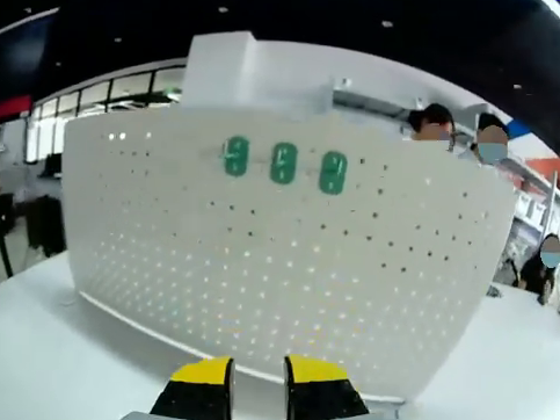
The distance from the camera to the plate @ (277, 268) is 27.8 cm.
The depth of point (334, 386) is 7.1 cm.
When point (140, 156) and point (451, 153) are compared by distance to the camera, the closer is point (451, 153).
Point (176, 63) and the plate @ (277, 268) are 398.4 cm apart.
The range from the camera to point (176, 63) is 307.5 cm.
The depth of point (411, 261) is 24.6 cm.
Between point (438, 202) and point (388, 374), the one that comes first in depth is point (438, 202).
